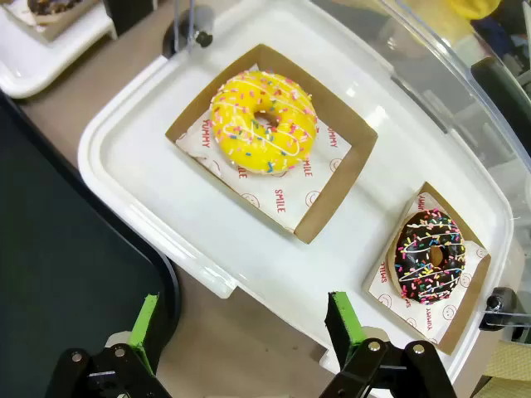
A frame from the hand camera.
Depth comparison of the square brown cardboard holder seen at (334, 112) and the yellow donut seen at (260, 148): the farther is the square brown cardboard holder.
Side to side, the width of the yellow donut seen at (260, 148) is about eighty-eight millimetres.
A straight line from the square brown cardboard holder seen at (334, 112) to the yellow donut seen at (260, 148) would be ninety-two millimetres long.
